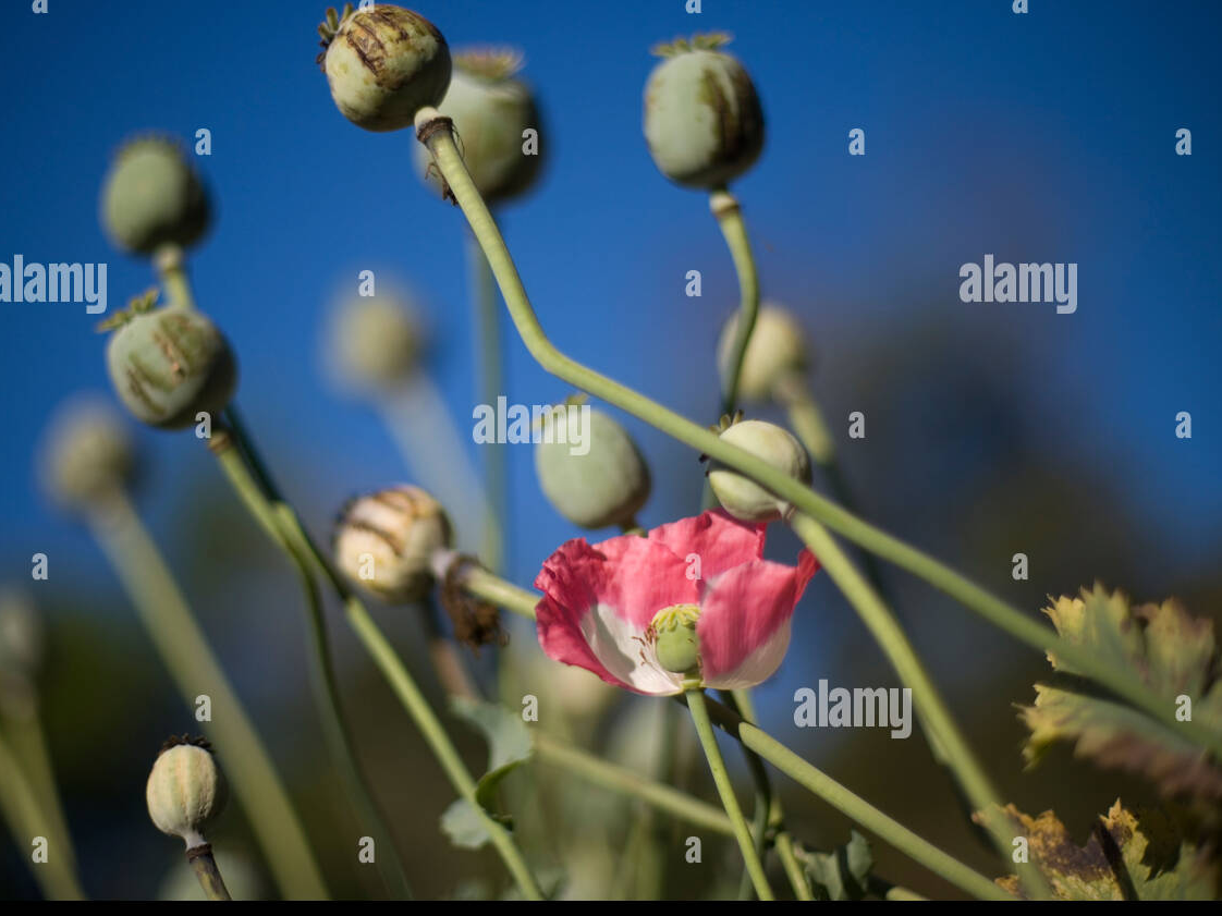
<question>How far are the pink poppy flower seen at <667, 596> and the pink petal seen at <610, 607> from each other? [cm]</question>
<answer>Roughly 1.7 cm</answer>
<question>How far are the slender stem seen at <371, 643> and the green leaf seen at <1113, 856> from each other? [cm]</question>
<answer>Roughly 22.5 cm</answer>
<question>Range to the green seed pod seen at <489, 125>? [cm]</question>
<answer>Roughly 63.5 cm</answer>
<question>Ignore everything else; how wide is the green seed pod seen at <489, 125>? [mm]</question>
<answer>Roughly 45 mm</answer>
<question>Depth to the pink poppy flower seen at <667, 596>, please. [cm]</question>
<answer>Roughly 51.7 cm</answer>
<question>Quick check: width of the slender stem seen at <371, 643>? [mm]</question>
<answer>Roughly 6 mm</answer>
